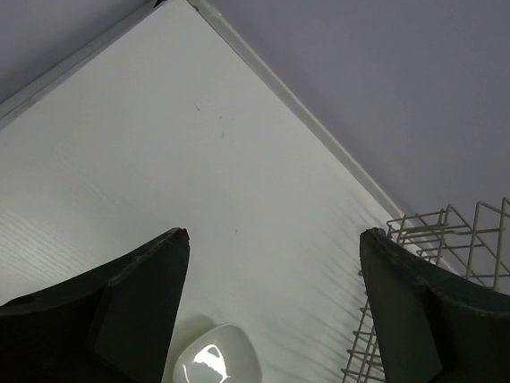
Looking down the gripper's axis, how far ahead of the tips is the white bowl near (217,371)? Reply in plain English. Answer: Depth-wise, along the approach, the white bowl lies in front of the fingers by 2.1 cm.
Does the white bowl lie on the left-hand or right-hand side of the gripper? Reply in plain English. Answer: The lateral correction needed for the white bowl is to the left.
